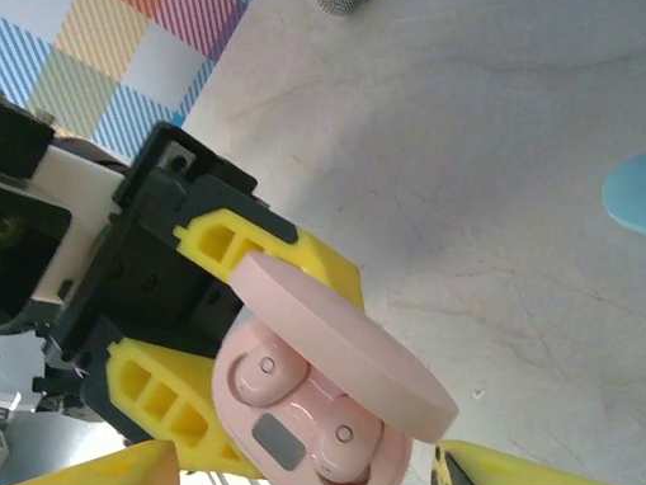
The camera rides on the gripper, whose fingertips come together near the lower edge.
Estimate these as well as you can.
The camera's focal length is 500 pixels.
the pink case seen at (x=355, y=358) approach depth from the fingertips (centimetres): 1
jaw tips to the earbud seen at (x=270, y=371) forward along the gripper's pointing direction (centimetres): 4
